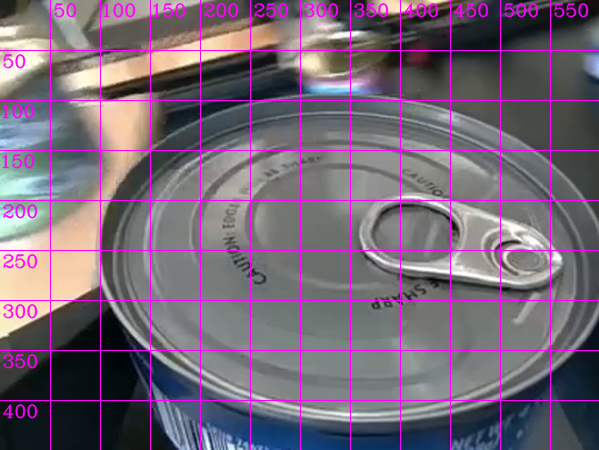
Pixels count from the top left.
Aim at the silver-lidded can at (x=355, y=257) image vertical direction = Up.
